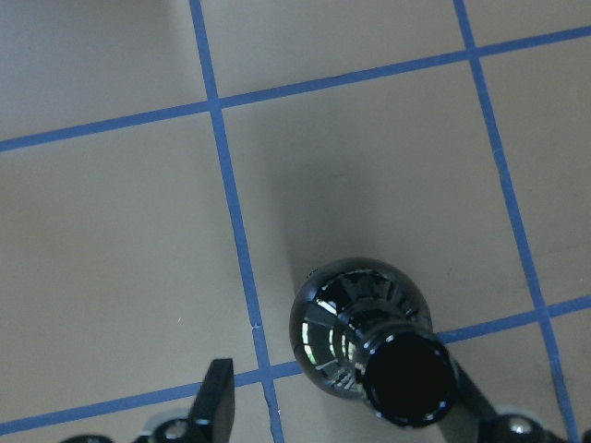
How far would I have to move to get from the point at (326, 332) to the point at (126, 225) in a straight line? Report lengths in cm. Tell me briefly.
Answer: The point at (326, 332) and the point at (126, 225) sit about 24.0 cm from each other.
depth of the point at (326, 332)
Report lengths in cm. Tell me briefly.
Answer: The point at (326, 332) is at a depth of 20.1 cm.
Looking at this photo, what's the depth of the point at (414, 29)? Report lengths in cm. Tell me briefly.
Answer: The z-distance from the camera to the point at (414, 29) is 39.4 cm.
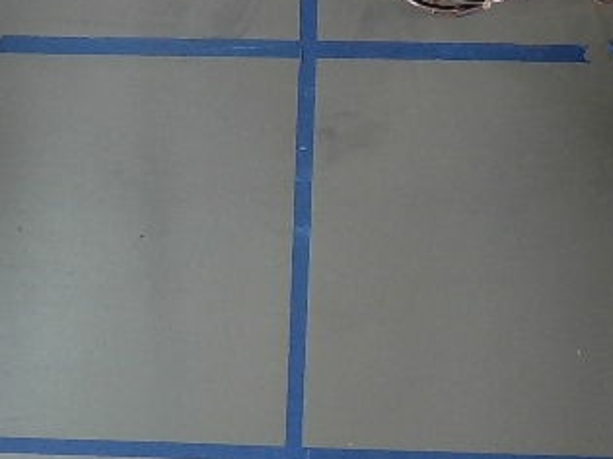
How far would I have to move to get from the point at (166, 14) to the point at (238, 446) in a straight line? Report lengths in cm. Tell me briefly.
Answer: The point at (166, 14) and the point at (238, 446) sit about 25.8 cm from each other.
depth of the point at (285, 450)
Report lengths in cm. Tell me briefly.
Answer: The point at (285, 450) is at a depth of 54.7 cm.
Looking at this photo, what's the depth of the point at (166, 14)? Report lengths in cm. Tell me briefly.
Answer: The z-distance from the camera to the point at (166, 14) is 49.5 cm.
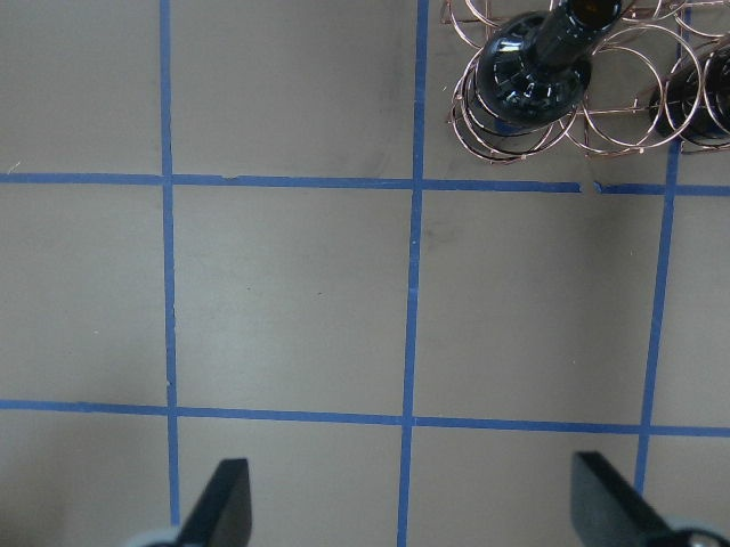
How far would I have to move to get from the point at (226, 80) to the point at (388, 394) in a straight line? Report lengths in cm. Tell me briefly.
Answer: The point at (226, 80) and the point at (388, 394) sit about 34.7 cm from each other.
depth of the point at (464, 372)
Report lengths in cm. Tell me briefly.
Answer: The point at (464, 372) is at a depth of 53.1 cm.
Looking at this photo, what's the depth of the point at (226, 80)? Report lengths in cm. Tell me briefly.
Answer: The z-distance from the camera to the point at (226, 80) is 50.1 cm.
